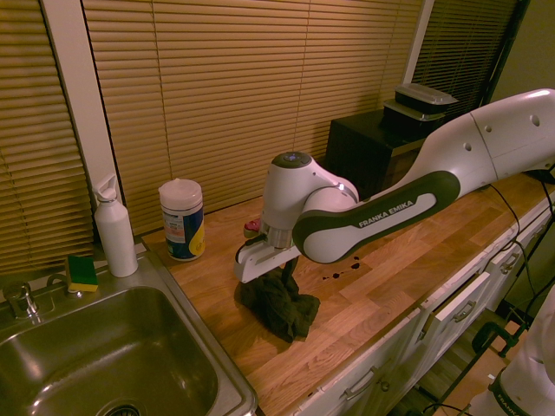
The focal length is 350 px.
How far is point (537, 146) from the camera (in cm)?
45.1
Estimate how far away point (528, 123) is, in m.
0.446
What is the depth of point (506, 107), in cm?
46.5
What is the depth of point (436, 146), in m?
0.501
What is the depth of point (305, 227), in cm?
54.3
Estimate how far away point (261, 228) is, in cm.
68.5
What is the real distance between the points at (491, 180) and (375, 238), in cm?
18.4
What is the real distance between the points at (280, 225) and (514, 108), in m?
0.398
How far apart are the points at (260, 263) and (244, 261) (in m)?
0.041
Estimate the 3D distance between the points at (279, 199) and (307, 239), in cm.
10.6
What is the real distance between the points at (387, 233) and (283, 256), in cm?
26.8
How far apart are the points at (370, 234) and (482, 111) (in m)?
0.232
